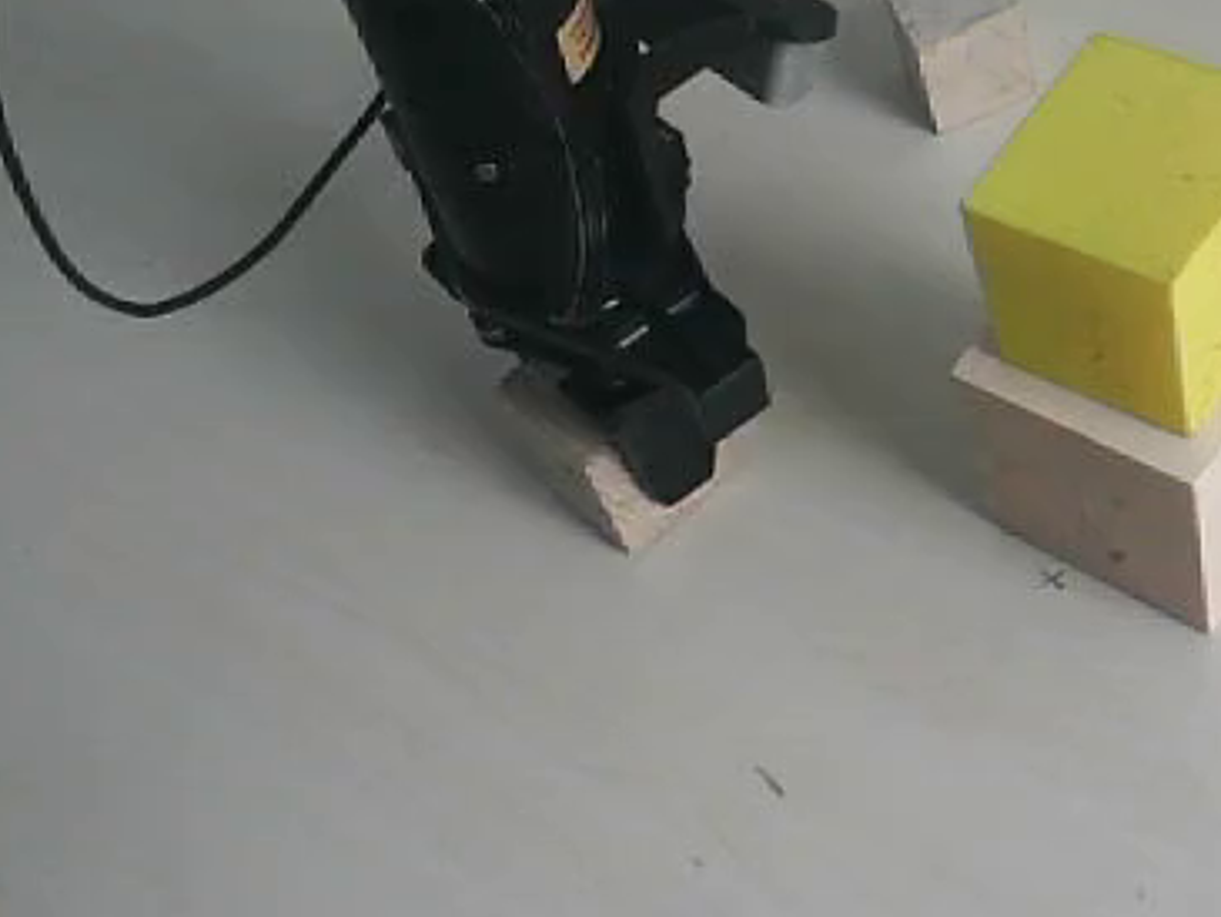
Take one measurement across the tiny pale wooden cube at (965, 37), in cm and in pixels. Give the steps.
Actual size ≈ 4.3 cm
Edges: (905, 57), (1023, 18)
Size in pixels = √((1023 - 905)² + (57 - 18)²) = 124 px
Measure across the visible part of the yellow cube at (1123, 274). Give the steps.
Actual size ≈ 8.1 cm
Edges: (1078, 389), (1206, 69)
Size in pixels = √((1206 - 1078)² + (389 - 69)²) = 345 px
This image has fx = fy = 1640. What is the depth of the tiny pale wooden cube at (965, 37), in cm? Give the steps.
Distance = focal length · actual size / size in pixels = 1640 · 4.3 / 124 = 56.9 cm
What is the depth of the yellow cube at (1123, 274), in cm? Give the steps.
Distance = focal length · actual size / size in pixels = 1640 · 8.1 / 345 = 38.5 cm
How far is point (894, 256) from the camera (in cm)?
58.0
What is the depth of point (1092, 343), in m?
0.410
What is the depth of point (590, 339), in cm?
46.9
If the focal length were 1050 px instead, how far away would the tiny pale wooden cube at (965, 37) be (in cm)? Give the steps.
Distance = focal length · actual size / size in pixels = 1050 · 4.3 / 124 = 36.4 cm
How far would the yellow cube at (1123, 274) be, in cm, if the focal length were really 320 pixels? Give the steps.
Distance = focal length · actual size / size in pixels = 320 · 8.1 / 345 = 7.5 cm
